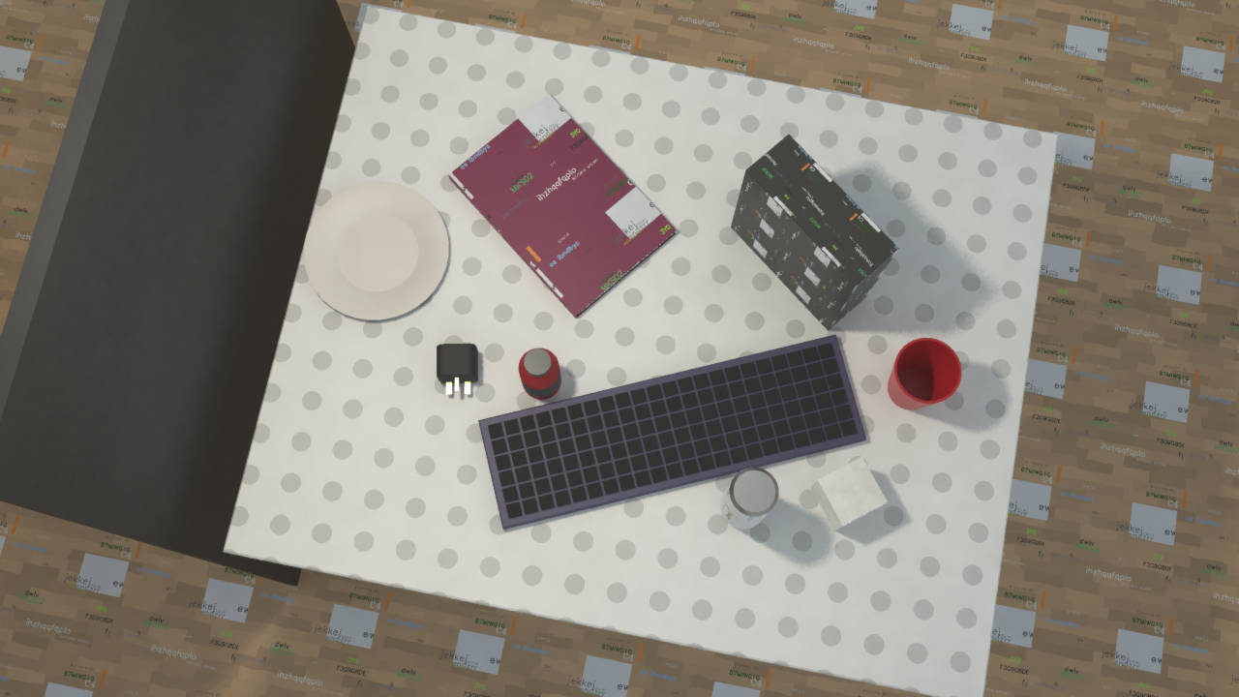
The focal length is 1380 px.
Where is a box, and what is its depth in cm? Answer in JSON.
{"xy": [810, 232], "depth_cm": 147.5}
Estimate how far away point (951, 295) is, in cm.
166.3
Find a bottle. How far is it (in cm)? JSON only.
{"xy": [540, 373], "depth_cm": 153.6}
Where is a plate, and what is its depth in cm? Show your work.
Location: (376, 250)
Opposite edges: (304, 250), (448, 250)
Size in pixels = 448 − 304 = 144 px
Real size ≈ 17.3 cm
Distance = focal length × real size ÷ size in pixels = 1380 × 17.3 ÷ 144 = 165.8 cm
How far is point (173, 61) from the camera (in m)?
1.296
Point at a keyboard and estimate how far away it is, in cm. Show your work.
Location: (670, 431)
Opposite edges: (490, 475), (850, 386)
Size in pixels = √((850 − 490)² + (475 − 386)²) = 371 px
Real size ≈ 43.3 cm
Distance = focal length × real size ÷ size in pixels = 1380 × 43.3 ÷ 371 = 161.1 cm
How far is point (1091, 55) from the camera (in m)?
2.396
